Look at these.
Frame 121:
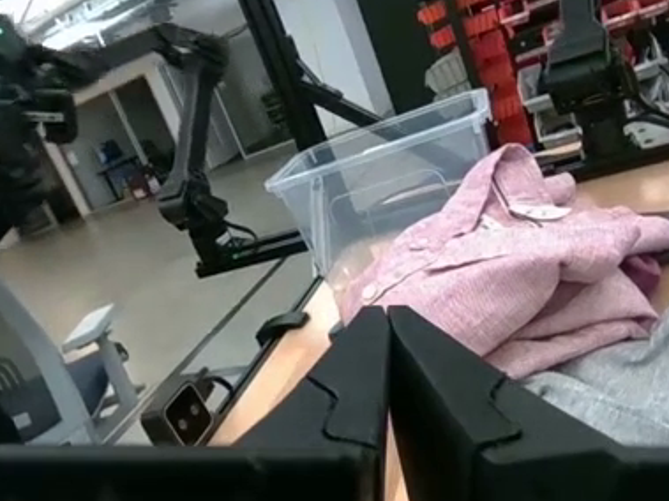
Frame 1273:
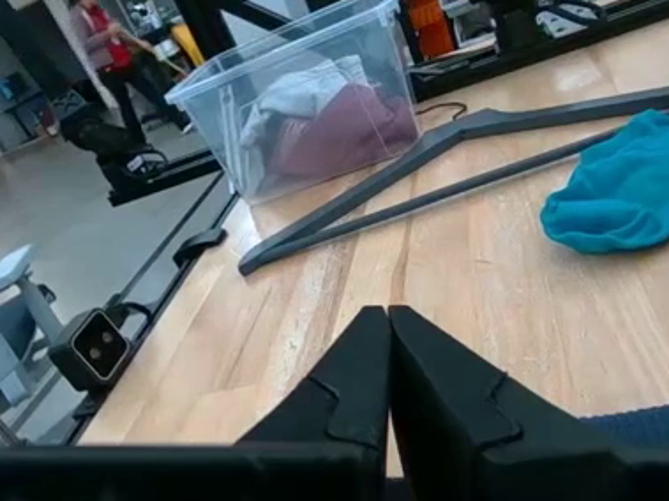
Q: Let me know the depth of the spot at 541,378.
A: about 29 cm
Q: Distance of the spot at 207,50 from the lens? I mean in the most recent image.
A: about 76 cm
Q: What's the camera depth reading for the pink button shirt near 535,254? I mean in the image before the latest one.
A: about 36 cm
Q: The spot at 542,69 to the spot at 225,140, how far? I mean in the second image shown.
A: about 38 cm
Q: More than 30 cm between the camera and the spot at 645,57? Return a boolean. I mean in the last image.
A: true
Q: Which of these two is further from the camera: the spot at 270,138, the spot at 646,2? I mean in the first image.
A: the spot at 270,138
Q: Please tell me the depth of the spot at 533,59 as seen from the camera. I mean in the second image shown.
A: about 69 cm
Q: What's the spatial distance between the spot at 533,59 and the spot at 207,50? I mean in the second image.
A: about 42 cm
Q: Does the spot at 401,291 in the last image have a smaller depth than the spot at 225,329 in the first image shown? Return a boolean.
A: true
